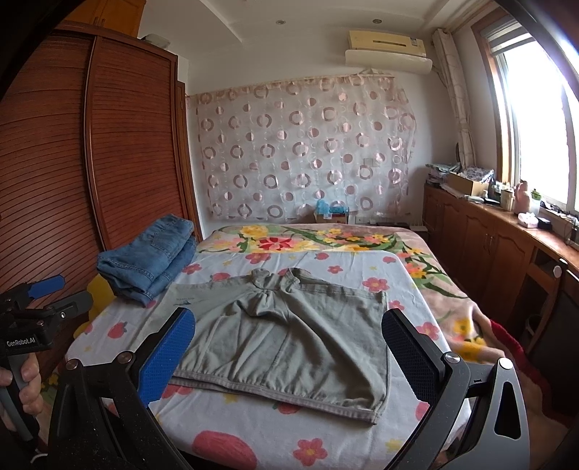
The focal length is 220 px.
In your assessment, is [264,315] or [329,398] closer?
[329,398]

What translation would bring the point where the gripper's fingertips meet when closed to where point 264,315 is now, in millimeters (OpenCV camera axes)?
(-41, 71, 225)

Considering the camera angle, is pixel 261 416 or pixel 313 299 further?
pixel 313 299

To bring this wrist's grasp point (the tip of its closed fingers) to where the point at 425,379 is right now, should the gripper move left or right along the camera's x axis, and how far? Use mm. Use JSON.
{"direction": "right", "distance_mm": 47}

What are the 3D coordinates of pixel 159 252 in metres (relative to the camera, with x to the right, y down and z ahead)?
(-0.291, 0.009, 0.456)

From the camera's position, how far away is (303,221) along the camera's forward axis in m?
2.284

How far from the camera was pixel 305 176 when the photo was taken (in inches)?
83.36

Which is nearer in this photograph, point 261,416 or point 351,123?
point 261,416

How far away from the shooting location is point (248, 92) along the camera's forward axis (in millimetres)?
1847

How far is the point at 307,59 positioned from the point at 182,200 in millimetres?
1758

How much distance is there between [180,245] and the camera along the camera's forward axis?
1.650ft

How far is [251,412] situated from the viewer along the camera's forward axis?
7.89 inches

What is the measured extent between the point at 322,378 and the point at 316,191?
80.84 inches

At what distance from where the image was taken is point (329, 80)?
1704mm

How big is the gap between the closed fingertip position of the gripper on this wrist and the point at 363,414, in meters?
0.166

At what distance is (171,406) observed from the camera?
0.647 feet

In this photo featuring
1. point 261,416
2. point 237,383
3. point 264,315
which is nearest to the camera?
point 261,416

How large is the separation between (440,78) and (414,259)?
203.8cm

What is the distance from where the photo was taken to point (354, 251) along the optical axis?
54.5cm

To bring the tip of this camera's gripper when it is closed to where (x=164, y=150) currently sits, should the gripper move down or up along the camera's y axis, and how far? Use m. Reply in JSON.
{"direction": "up", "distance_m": 0.617}

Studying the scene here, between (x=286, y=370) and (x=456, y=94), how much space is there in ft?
7.645

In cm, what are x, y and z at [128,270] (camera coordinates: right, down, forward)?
(-33.0, 4.6, 38.6)

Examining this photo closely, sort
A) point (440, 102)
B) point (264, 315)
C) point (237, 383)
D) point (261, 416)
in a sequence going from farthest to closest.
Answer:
point (440, 102) > point (264, 315) > point (237, 383) > point (261, 416)

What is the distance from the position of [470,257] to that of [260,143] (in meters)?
2.067

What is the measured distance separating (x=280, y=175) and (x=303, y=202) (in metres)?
0.344

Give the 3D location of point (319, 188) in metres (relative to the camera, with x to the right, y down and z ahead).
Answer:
(0.285, -0.565, 2.139)

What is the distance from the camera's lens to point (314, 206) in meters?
2.211
